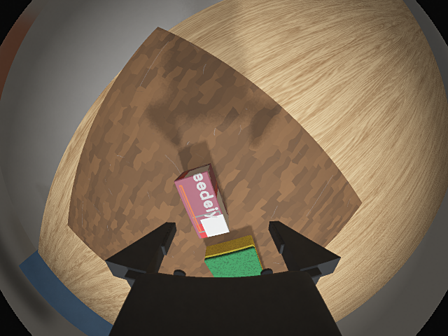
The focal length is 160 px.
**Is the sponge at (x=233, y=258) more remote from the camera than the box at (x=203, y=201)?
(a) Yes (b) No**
a

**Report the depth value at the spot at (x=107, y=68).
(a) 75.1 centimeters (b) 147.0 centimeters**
a

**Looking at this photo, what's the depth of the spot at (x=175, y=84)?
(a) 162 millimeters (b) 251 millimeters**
a

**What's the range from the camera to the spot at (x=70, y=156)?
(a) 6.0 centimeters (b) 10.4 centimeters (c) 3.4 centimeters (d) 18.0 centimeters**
d

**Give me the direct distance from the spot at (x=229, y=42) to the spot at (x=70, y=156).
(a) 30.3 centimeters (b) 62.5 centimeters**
a

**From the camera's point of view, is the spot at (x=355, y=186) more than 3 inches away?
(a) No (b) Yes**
b

